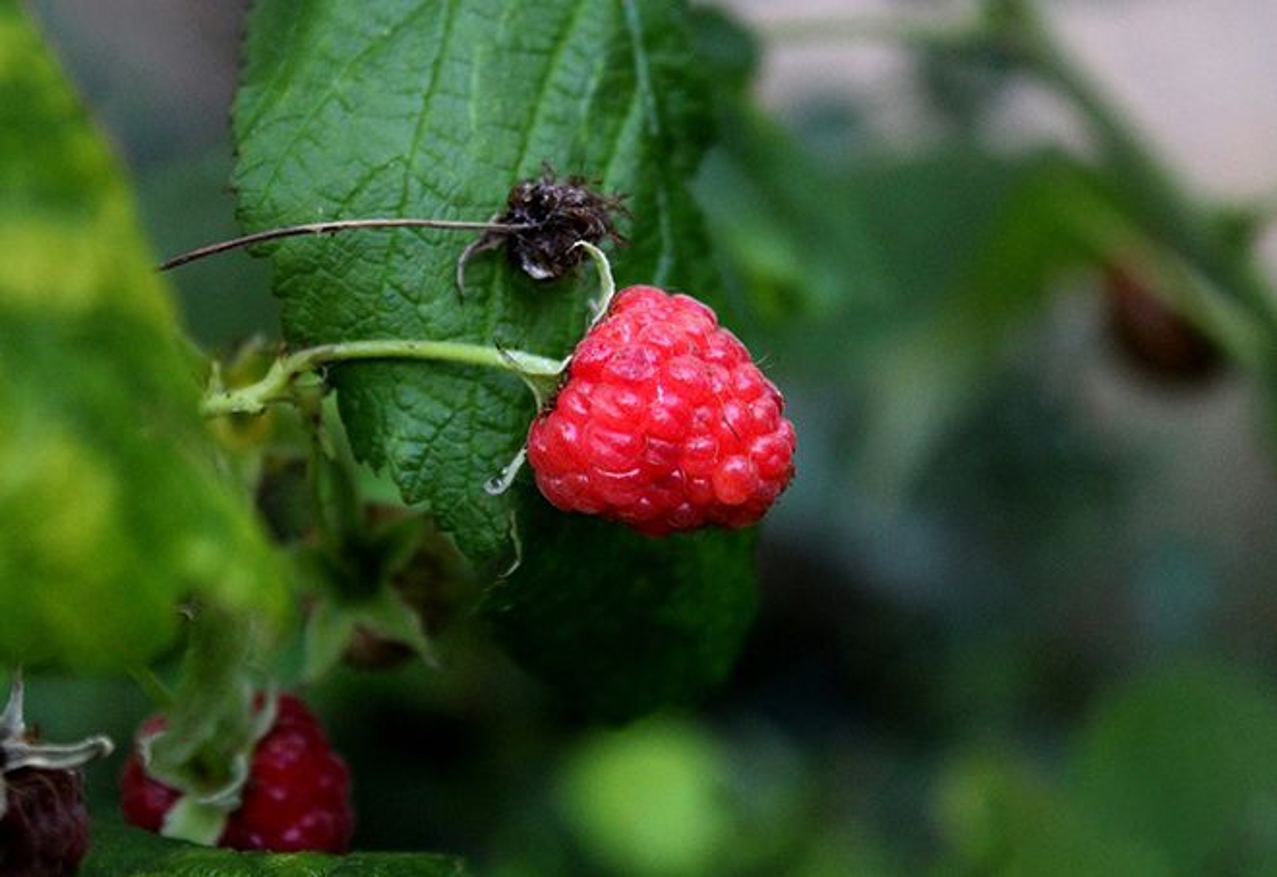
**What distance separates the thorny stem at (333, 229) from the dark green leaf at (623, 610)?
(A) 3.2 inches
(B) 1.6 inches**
B

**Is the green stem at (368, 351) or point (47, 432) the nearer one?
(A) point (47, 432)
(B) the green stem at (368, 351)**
A

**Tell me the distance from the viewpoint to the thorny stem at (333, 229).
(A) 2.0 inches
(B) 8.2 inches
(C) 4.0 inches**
B

